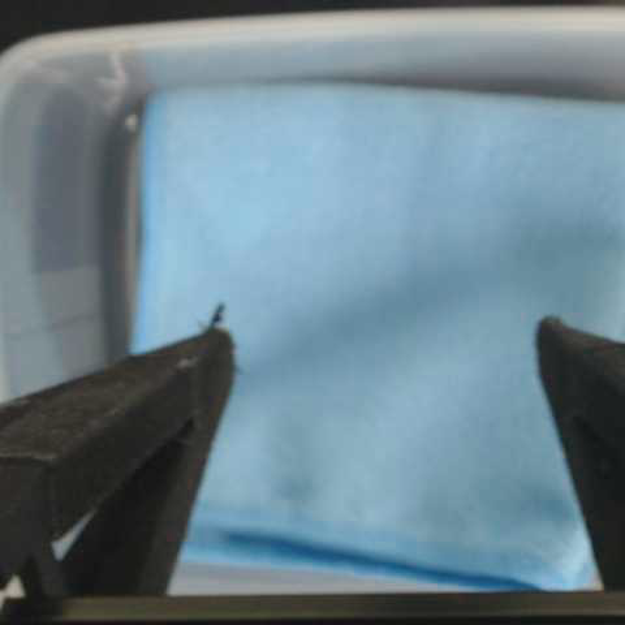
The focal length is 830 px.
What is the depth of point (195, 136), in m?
0.23
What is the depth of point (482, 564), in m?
0.23
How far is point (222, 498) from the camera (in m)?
0.23
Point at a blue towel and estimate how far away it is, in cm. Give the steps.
Position in the image: (386, 237)
Opposite edges: (365, 571), (402, 88)
Size in pixels = √((402 − 365)² + (571 − 88)²) = 484 px
Physical size ≈ 13.3 cm
Distance from the camera = focal length × physical size ÷ size in pixels = 830 × 13.3 ÷ 484 = 22.8 cm
